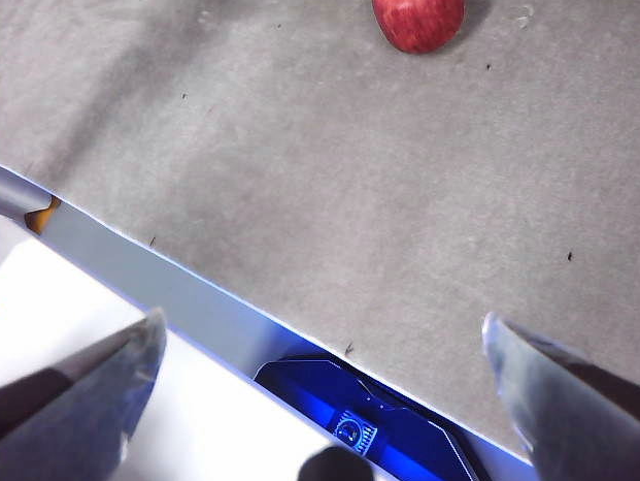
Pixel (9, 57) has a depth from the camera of six hundred thirty-eight millimetres.
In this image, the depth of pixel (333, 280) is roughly three hundred sixty-five millimetres.
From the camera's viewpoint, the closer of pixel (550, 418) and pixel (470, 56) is pixel (550, 418).
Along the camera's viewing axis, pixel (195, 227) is four hundred twenty-nine millimetres out.
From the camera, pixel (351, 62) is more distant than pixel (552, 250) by one hundred ten millimetres.
